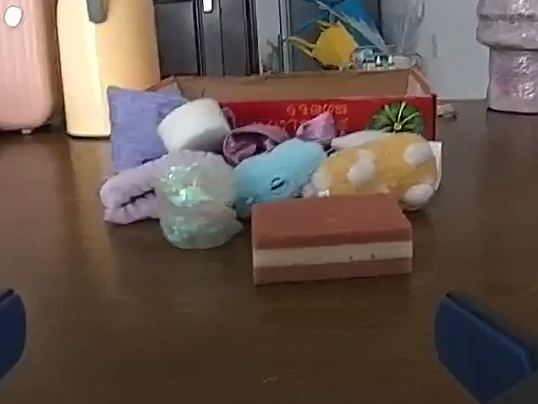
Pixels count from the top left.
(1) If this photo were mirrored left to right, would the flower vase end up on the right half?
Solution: No
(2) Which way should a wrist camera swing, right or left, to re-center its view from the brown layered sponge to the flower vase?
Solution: Right
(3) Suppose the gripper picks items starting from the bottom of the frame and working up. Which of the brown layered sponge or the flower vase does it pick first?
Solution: The brown layered sponge
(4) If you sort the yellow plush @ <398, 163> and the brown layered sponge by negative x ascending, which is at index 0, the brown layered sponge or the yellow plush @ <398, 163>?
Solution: The yellow plush
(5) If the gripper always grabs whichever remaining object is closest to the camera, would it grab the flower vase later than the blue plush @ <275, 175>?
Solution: Yes
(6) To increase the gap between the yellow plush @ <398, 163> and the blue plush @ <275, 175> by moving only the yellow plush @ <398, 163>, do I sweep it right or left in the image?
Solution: Right
